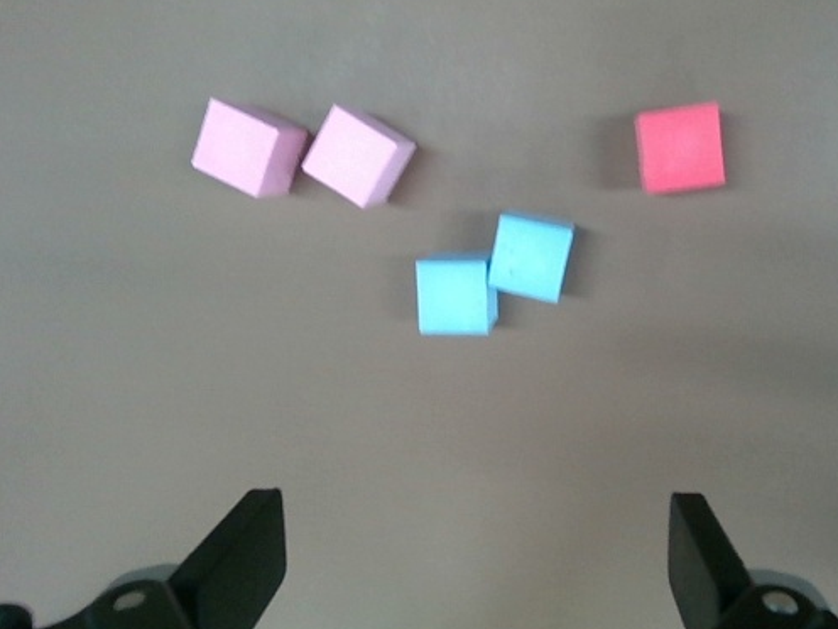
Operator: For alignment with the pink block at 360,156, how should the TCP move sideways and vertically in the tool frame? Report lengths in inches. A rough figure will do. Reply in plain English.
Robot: The planar move that aligns the end effector with the pink block at 360,156 is 5 inches to the left and 5 inches up.
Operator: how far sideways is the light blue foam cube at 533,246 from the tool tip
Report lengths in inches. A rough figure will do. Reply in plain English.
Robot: The horizontal offset in the image from the tool tip to the light blue foam cube at 533,246 is 1 inch to the right.
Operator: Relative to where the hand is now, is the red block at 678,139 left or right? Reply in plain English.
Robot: With the gripper as reference, the red block at 678,139 sits to the right.
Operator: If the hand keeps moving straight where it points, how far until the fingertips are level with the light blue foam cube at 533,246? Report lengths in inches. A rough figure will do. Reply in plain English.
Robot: Along the gripper's pointing direction, the light blue foam cube at 533,246 lies ahead of the fingertips by 15 inches.
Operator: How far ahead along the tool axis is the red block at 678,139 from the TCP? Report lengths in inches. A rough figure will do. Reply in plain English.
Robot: The fingertips would draw even with the red block at 678,139 after a forward move of 14 inches.
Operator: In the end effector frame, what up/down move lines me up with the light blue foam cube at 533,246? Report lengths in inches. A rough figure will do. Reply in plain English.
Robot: Looking through the wrist camera, the vertical separation between the gripper's forward line and the light blue foam cube at 533,246 is 2 inches up.
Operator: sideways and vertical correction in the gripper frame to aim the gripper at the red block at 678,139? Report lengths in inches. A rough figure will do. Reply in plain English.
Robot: Aligning the claw with the red block at 678,139 in the gripper's own frame takes 5 inches to the right and 6 inches up.
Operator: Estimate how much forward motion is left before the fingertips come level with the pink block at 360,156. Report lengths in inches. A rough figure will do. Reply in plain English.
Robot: Measured along the approach axis, the fingertips are short of the pink block at 360,156 by 15 inches.
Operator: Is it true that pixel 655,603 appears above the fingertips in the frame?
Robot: No.
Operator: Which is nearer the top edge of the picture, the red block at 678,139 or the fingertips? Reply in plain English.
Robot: The red block at 678,139 is closer to the top edge than the fingertips.
